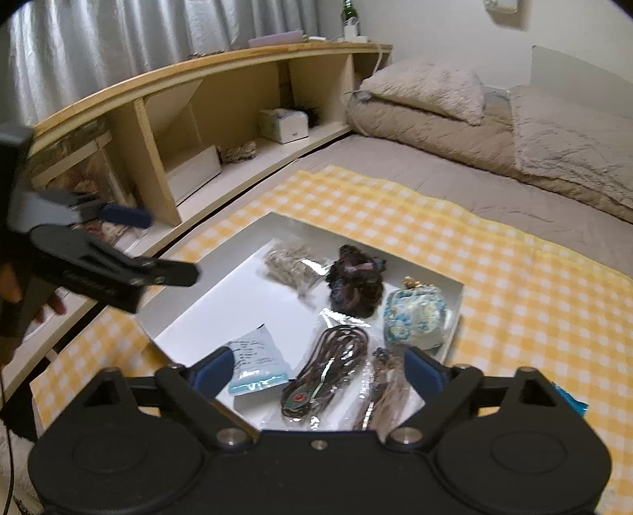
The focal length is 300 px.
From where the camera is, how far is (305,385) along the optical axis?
0.894 feet

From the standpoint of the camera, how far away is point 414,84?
737 mm

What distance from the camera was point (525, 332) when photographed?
0.314 m

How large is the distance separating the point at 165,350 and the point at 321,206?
1.234ft

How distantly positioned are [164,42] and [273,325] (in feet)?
2.601

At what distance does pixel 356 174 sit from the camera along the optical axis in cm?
65.8

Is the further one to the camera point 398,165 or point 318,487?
point 398,165

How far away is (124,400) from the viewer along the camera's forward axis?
0.197 feet

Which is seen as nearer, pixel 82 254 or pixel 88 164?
pixel 82 254

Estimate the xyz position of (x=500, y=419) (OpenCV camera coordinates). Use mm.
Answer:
(43, 37, 52)

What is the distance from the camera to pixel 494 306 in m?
0.359

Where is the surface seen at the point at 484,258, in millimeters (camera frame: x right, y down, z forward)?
(275, -2, 434)

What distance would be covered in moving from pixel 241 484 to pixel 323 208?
21.22 inches

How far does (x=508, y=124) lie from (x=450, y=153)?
0.763ft

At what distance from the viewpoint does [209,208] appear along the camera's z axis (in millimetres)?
556

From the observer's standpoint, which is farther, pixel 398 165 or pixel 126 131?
pixel 398 165

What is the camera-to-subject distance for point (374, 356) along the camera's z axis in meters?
0.306

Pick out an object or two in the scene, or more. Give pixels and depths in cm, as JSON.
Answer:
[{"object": "white sachet", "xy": [255, 361], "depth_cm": 28.2}]
